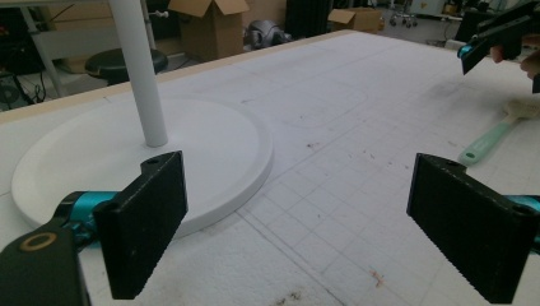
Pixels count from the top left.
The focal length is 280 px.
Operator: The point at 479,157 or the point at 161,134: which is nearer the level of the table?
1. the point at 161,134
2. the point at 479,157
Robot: 2. the point at 479,157
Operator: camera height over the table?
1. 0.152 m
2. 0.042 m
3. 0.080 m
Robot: 1. 0.152 m
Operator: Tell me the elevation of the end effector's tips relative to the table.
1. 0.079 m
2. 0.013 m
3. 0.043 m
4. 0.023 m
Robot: 1. 0.079 m
